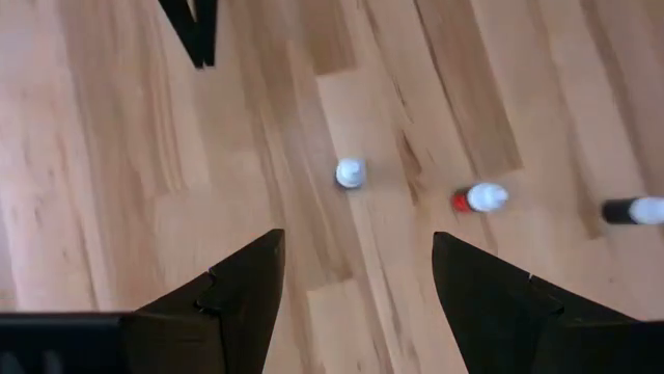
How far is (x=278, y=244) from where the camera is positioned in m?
0.096

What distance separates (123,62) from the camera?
0.780ft

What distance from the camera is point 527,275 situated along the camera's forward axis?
7.3 centimetres

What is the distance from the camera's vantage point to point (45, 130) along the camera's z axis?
0.229 meters

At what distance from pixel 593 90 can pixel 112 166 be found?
361mm

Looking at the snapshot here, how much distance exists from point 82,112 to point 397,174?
22.5 cm

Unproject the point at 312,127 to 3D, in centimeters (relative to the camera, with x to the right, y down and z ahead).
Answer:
(-1.6, -4.5, 24.1)

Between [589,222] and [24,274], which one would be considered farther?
[589,222]

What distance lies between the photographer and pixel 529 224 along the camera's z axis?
0.242 metres

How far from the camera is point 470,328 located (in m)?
0.081

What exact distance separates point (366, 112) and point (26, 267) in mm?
251

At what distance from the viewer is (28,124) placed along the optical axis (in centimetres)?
22.9

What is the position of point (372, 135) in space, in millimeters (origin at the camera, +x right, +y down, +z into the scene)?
(28, -39, 243)

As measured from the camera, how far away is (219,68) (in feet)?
0.793

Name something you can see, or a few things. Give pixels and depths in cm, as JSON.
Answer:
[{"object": "white-capped bottle", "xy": [351, 172], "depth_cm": 19.6}, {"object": "red bottle", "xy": [479, 197], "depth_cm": 20.6}]

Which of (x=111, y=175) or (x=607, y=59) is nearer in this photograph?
(x=111, y=175)

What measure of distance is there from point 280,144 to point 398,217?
0.322 ft

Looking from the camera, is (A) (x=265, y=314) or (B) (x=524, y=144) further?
(B) (x=524, y=144)
